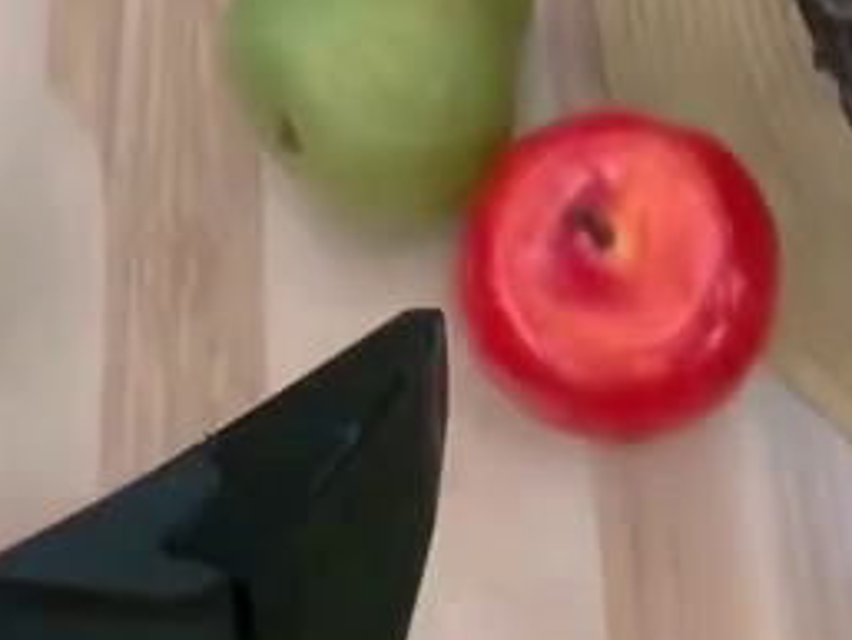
**If the image is rotated 180 degrees, which side of the red apple does the yellow-green pear end up on: right or left?**
right

**Sweeping across the picture rightward, which of the yellow-green pear or the red apple gets touched last?**
the red apple

